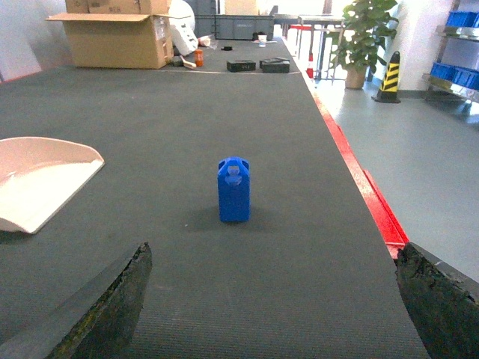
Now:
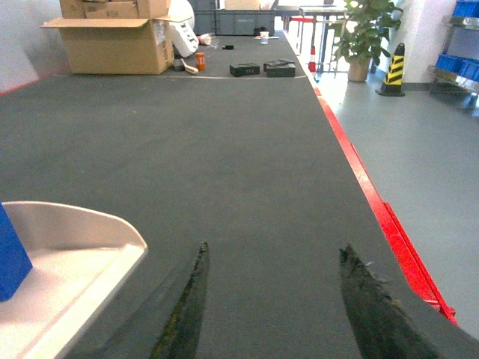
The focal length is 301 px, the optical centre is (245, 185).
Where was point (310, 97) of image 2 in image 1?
[303, 89]
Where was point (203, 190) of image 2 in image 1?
[195, 158]
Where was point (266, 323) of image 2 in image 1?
[245, 255]
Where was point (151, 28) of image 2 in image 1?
[152, 23]
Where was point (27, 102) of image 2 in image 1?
[30, 89]
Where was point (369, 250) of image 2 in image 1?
[346, 204]
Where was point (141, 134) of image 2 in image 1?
[138, 115]
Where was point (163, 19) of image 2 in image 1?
[163, 15]
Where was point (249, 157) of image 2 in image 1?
[240, 134]
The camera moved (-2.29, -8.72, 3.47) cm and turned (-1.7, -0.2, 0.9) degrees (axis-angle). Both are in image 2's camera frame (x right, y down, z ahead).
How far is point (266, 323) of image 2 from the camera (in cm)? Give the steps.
In image 1: (245, 255)
Lens distortion: small
Corrected for the turn = (245, 255) rotated by (1.7, 0.2, -0.9) degrees = (247, 246)
Shift in y = 246 - 323 = -77 px
Pixels from centre = 246 - 185 = 61 px
Depth = (focal length * move down - pixels from centre * move ahead) / shift = (301 * (-8.72) - 61 * 3.47) / (-77) = (-2624.72 - 211.67) / (-77) = -2836.39 / (-77) = 36.8 cm
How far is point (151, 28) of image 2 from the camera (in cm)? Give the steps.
In image 1: (152, 23)
Lens distortion: small
Corrected for the turn = (152, 23) rotated by (1.7, 0.2, -0.9) degrees = (149, 13)
Shift in y = 13 - 28 = -15 px
Pixels from centre = 13 - 185 = -172 px
Depth = (focal length * move down - pixels from centre * move ahead) / shift = (301 * (-8.72) - (-172) * 3.47) / (-15) = (-2624.72 - (-596.84)) / (-15) = -2027.88 / (-15) = 135.2 cm
